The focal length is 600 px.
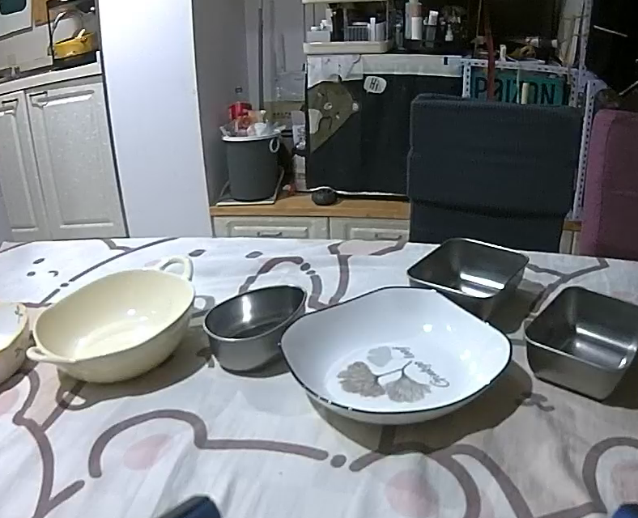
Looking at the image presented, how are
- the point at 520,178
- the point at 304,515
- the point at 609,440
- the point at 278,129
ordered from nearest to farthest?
the point at 304,515 → the point at 609,440 → the point at 520,178 → the point at 278,129

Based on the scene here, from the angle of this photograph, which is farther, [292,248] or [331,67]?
[331,67]

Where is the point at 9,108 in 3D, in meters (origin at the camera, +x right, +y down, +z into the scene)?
(-1.504, -0.777, 2.570)

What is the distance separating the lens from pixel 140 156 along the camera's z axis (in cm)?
250.5

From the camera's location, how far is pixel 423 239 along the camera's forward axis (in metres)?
1.46

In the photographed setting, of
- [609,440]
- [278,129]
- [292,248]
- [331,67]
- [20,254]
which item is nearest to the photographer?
[609,440]

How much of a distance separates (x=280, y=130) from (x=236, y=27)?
56.4cm

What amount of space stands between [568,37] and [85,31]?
80.46 inches

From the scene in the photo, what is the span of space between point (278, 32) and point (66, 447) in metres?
2.46

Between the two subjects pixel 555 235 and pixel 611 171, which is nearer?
pixel 555 235

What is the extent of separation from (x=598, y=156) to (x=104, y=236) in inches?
85.43

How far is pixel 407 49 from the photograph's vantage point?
2.21 m

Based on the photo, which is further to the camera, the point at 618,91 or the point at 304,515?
the point at 618,91

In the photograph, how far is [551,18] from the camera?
87.42 inches

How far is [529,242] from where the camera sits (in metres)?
1.36

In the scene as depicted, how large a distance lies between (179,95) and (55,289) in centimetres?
177.1

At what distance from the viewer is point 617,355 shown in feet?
1.69

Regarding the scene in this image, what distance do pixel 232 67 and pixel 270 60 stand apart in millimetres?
185

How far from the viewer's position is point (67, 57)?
2.45 m

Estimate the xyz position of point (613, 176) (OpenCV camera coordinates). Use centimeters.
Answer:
(92.4, -29.6, 174.9)

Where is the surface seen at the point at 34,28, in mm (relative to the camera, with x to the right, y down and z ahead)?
(-1573, -1300, 2851)

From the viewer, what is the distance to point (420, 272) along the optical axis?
2.133 feet

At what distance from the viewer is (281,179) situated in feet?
8.53
